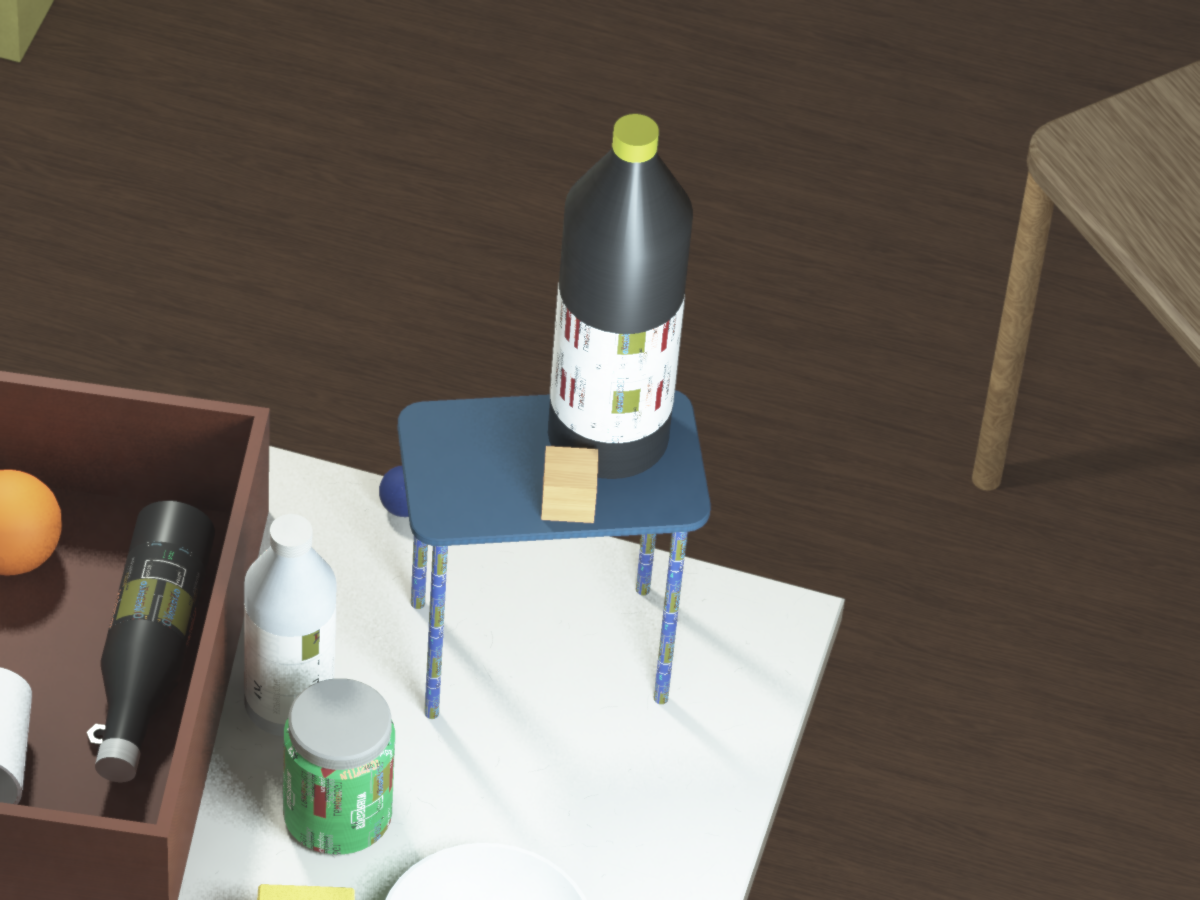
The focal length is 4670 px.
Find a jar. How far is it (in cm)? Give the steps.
Location: (338, 766)
Edge pixels: (339, 678), (339, 854)
Apparent size = 854 - 678 = 176 px
Real size ~ 13.3 cm
Depth = focal length * real size / apparent size = 4670 * 13.3 / 176 = 352.9 cm
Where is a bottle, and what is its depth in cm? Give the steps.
Location: (150, 627)
Edge pixels: (108, 632), (186, 651)
Apparent size = sqrt((186 - 108)**2 + (651 - 632)**2) = 80 px
Real size ~ 5.9 cm
Depth = focal length * real size / apparent size = 4670 * 5.9 / 80 = 344.4 cm
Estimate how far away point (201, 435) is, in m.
3.511
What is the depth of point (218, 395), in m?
4.517
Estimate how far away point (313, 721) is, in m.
3.308
